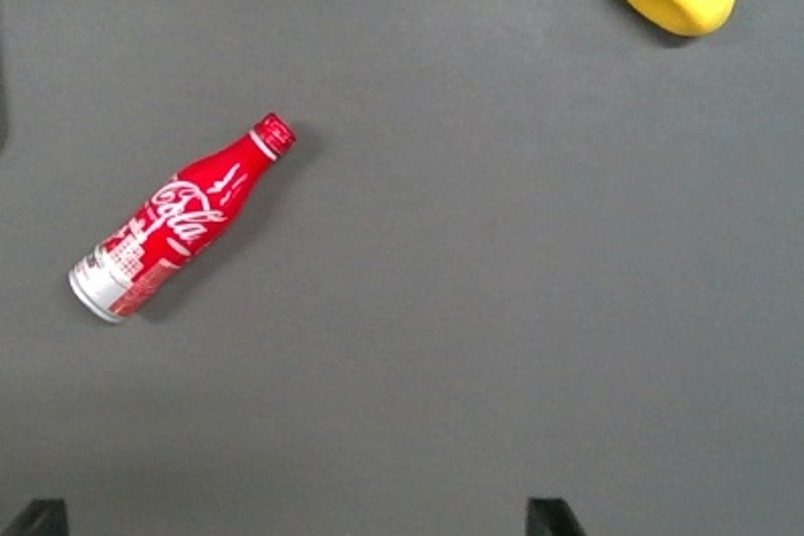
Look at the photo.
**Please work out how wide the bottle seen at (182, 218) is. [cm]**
Approximately 4.9 centimetres.

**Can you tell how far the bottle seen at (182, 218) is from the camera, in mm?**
Approximately 525 millimetres.

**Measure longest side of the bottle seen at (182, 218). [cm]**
Approximately 18.8 centimetres.

